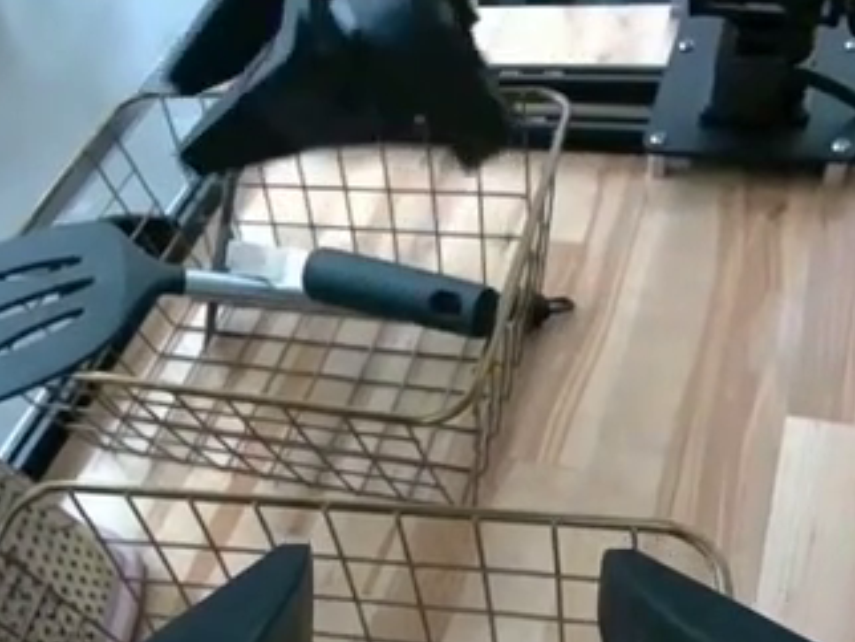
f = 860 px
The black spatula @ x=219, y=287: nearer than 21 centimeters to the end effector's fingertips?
No.

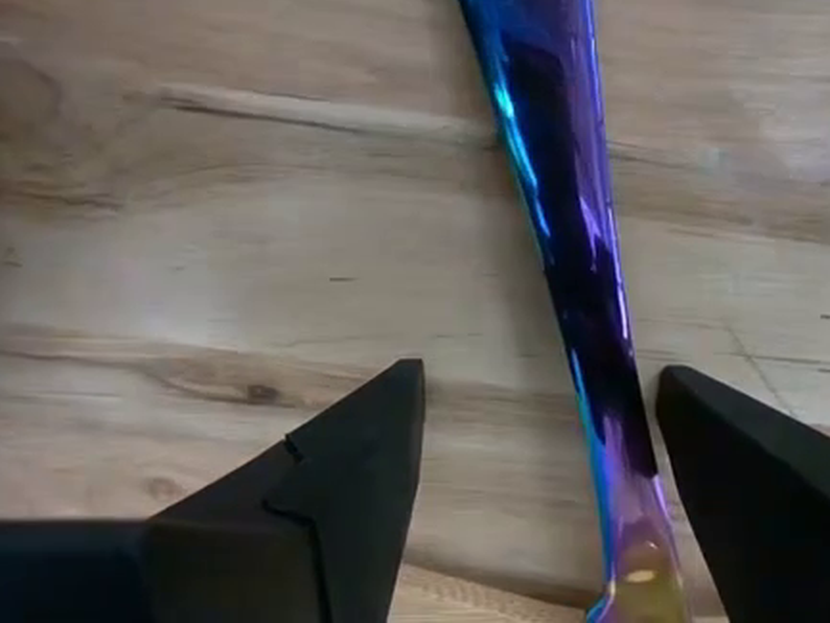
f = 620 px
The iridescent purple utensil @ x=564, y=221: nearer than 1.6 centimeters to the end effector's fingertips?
No.

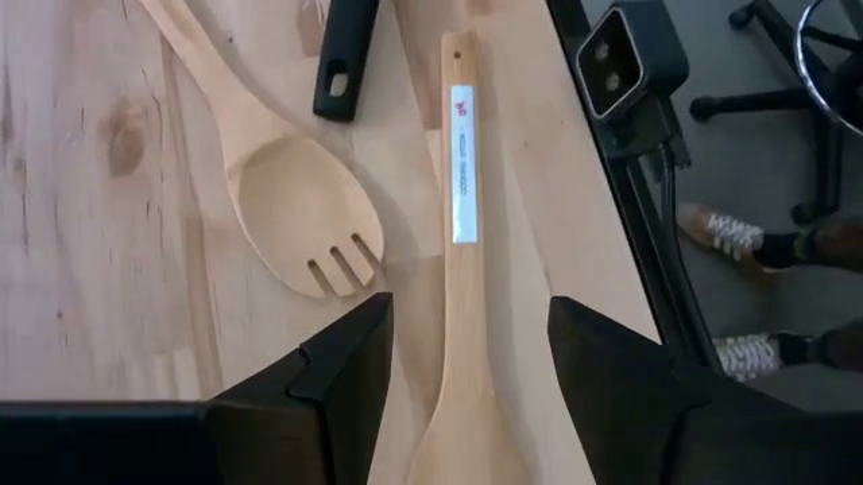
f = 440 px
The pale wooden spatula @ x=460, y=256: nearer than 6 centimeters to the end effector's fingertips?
No.

